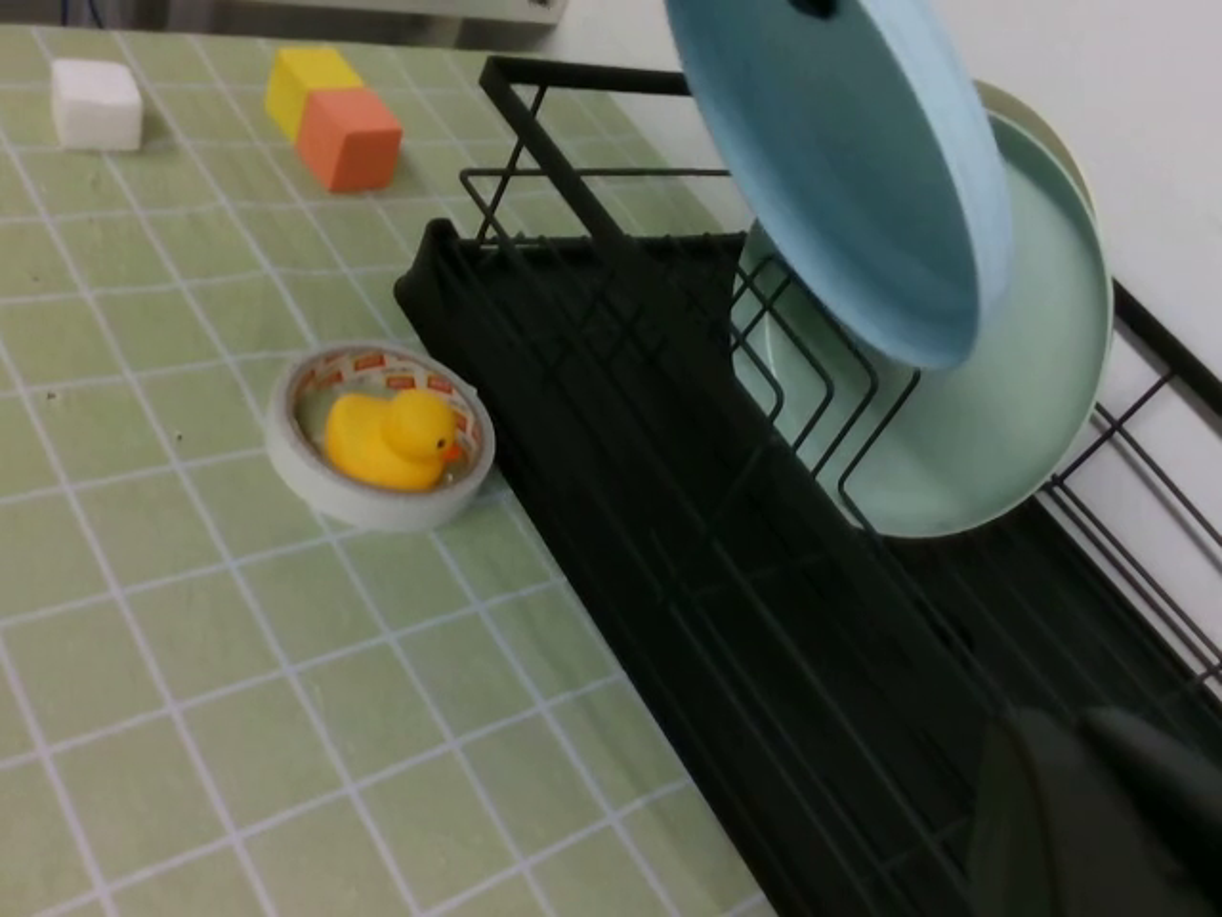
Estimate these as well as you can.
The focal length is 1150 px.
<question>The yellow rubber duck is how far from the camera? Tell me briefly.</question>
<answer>The depth is 18.1 inches.</answer>
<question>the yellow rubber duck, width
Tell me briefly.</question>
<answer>Approximately 1.4 inches.</answer>
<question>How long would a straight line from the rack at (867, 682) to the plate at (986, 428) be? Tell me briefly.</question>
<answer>I'd say 4.8 inches.</answer>
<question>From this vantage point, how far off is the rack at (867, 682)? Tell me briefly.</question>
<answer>Depth: 19.7 inches.</answer>
